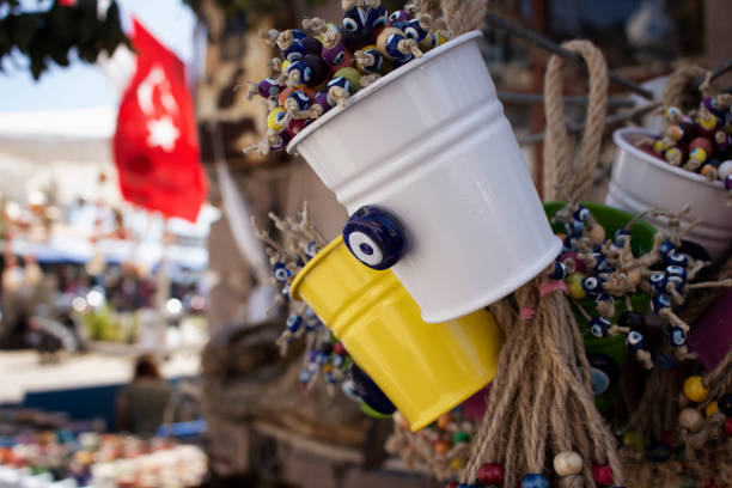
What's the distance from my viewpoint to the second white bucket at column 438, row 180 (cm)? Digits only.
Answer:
35.5
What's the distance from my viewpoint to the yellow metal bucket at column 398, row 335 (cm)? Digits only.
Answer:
40.1
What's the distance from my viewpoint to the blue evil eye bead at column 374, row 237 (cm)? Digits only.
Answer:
34.6
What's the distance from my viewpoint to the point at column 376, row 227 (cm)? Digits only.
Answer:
34.7
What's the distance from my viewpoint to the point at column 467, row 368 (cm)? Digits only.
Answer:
40.0
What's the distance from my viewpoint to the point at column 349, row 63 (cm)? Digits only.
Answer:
35.6
